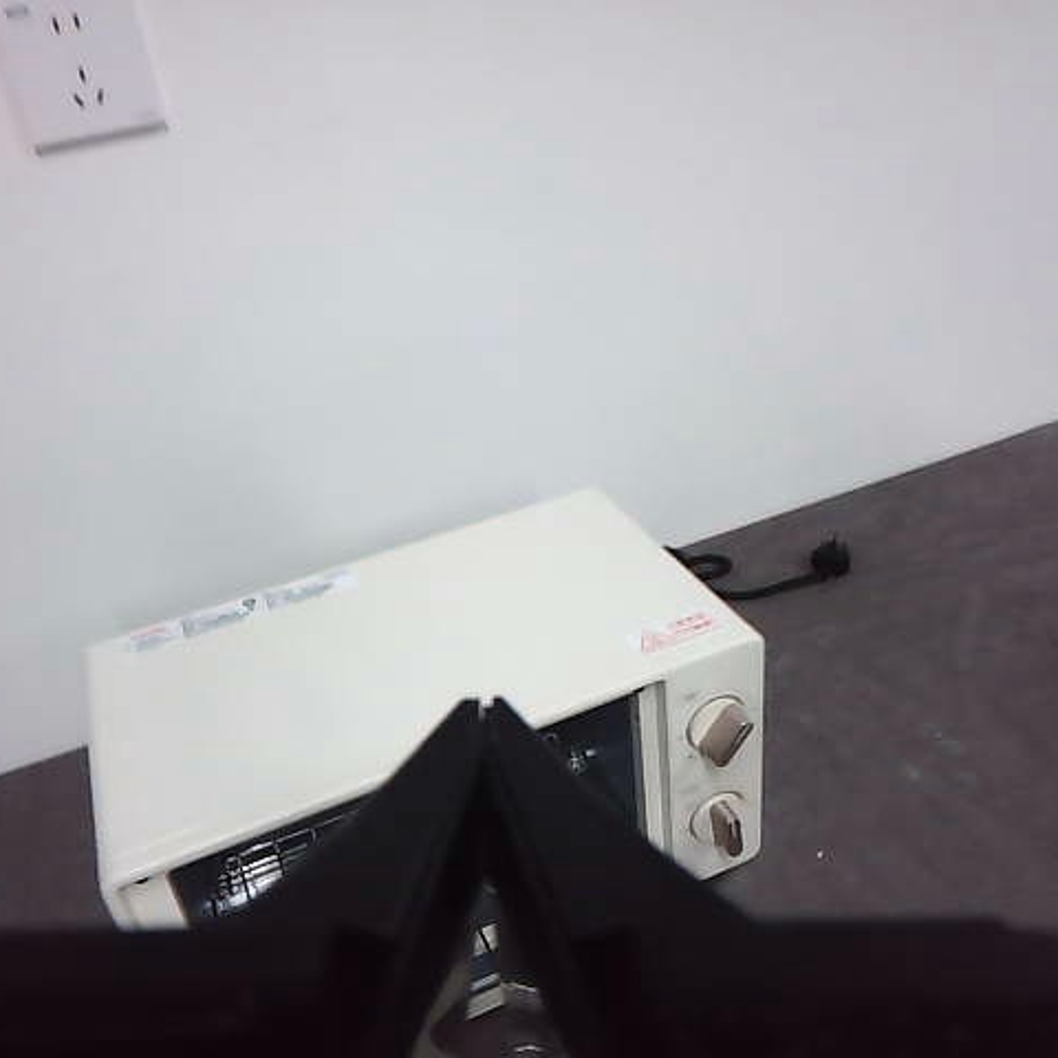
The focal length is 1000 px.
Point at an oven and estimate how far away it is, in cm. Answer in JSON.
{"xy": [424, 686], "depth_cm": 54.6}
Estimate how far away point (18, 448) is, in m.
0.738
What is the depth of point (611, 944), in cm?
6.4
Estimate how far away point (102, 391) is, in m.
0.739
